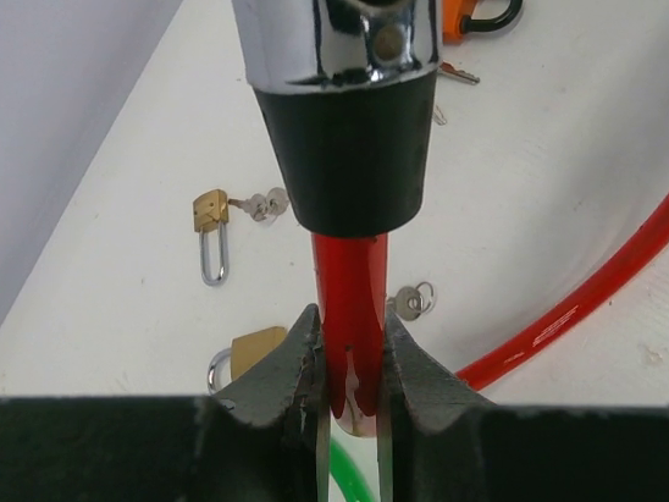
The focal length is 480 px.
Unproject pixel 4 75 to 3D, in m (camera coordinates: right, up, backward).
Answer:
(-0.301, 0.160, -0.448)

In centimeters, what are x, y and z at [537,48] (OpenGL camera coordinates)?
(11.2, 11.1, -25.8)

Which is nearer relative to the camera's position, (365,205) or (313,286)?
(365,205)

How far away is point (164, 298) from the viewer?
1.308ft

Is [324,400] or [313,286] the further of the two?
[313,286]

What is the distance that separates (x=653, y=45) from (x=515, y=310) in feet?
0.47

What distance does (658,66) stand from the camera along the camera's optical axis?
220 mm

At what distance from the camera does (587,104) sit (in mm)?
236

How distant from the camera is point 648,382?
198 mm

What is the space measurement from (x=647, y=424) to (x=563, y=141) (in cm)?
23.9

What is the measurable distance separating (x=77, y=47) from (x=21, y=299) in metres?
0.28

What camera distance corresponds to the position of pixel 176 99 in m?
0.45

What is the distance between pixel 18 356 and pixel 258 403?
0.56 meters

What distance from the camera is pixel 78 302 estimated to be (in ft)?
1.55

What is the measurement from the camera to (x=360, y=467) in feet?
0.87

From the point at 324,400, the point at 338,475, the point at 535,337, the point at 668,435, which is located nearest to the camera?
the point at 668,435

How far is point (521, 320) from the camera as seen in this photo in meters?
0.23

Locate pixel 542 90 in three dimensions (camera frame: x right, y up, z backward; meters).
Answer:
(0.111, 0.085, -0.251)

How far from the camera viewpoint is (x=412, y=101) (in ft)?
0.21

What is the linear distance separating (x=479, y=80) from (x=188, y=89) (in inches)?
10.89

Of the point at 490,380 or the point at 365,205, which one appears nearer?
the point at 365,205

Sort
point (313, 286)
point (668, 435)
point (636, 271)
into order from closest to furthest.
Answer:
1. point (668, 435)
2. point (636, 271)
3. point (313, 286)

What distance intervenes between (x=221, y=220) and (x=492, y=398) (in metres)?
0.23
